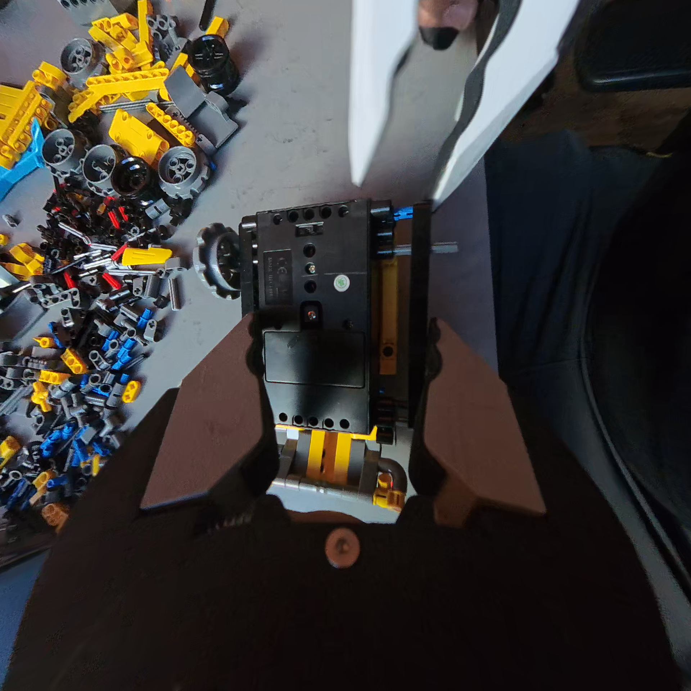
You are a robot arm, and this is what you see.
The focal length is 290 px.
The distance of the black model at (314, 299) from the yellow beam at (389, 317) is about four centimetres.
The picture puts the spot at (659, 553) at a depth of twenty-two centimetres.
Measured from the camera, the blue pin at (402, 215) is thirteen centimetres away.
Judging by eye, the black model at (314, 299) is thirteen centimetres from the camera.
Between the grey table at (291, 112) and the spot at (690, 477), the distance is thirty-seven centimetres.
